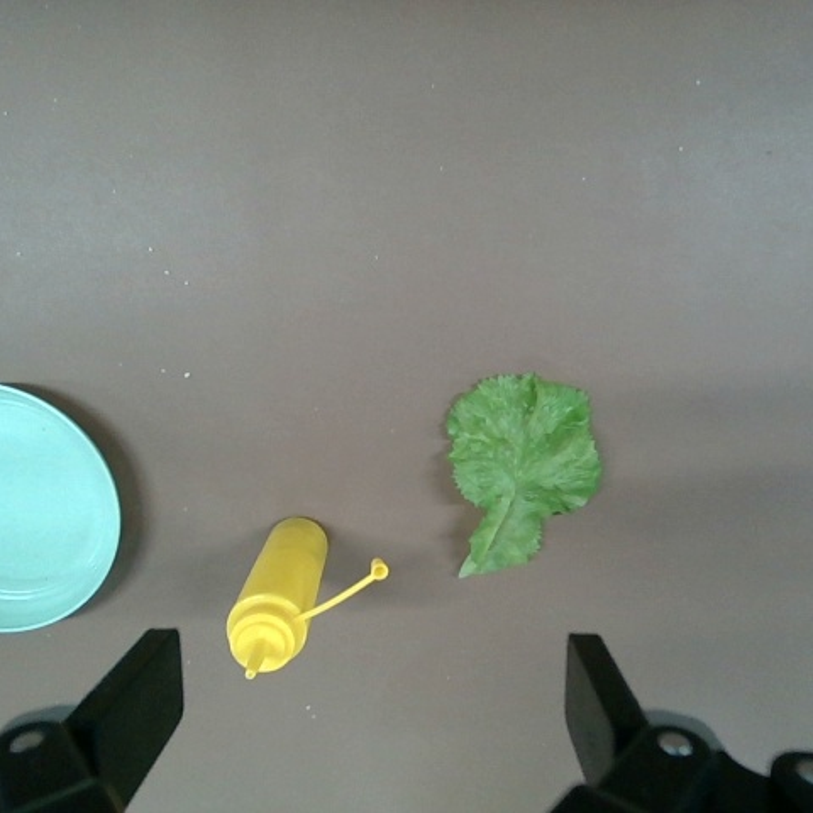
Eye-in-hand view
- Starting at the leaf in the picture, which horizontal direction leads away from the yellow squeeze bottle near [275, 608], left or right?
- right
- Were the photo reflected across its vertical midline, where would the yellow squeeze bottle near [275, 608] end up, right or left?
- right
